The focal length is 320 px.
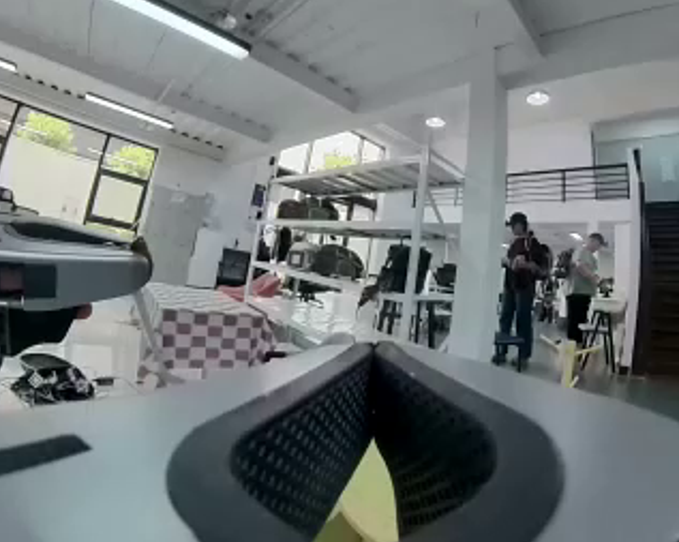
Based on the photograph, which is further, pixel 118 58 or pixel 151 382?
pixel 118 58

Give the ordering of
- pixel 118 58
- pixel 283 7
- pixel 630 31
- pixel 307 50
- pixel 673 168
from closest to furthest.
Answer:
1. pixel 630 31
2. pixel 283 7
3. pixel 307 50
4. pixel 118 58
5. pixel 673 168

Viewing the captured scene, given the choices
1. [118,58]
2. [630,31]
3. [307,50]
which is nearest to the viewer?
[630,31]

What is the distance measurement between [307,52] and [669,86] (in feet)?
24.393

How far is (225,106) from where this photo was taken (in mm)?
3723

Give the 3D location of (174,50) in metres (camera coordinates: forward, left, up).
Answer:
(2.520, 1.679, 2.024)

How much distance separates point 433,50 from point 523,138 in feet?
19.784

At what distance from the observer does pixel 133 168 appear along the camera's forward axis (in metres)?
5.254

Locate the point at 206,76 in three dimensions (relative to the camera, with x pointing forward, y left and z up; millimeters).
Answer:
(2990, 1506, 2021)

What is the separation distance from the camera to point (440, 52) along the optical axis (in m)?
2.022

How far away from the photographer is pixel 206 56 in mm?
2600

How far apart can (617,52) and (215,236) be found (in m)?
6.013

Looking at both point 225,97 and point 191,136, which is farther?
point 191,136

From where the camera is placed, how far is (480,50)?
1.882 meters

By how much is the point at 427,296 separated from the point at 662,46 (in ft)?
6.985

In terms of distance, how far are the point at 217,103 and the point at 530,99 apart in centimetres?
620.3

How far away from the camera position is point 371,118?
296.5 cm

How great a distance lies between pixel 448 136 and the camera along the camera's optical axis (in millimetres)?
6490

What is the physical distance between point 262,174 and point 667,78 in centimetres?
850.4

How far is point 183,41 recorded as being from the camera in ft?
7.766

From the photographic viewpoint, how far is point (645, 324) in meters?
2.466

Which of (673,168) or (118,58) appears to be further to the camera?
(673,168)

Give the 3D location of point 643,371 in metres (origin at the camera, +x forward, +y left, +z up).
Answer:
(2.451, -2.924, -1.187)
